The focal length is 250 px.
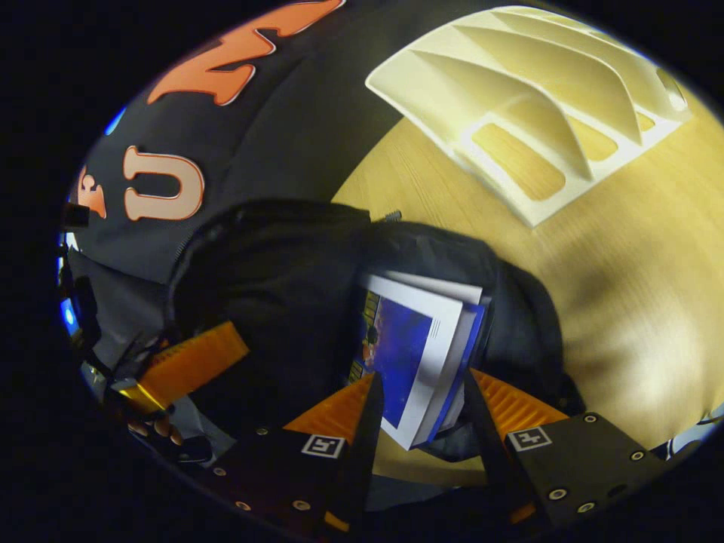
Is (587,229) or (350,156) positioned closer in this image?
(587,229)

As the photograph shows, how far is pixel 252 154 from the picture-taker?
0.457 meters

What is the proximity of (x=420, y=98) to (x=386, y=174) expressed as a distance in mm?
228

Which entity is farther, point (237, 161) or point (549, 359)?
point (237, 161)

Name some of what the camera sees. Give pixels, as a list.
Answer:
- black schoolbag [282,286]
- white bookshelf [531,98]
- wooden table [667,302]

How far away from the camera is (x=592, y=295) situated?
4.87 inches

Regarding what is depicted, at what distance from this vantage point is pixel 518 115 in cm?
19.6

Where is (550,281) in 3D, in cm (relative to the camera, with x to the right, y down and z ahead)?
(15.9, 0.9, 16.1)

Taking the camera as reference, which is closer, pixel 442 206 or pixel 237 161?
pixel 442 206

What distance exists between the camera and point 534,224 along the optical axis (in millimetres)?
182

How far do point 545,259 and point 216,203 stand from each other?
702 millimetres

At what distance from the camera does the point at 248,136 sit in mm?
407

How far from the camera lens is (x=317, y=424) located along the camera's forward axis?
3.22 inches

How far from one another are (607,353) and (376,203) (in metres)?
0.451

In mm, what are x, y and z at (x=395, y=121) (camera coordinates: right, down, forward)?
(59, -417, 482)

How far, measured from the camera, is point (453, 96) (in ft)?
0.742

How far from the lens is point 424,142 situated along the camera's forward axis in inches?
14.60

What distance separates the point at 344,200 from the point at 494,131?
0.429 metres
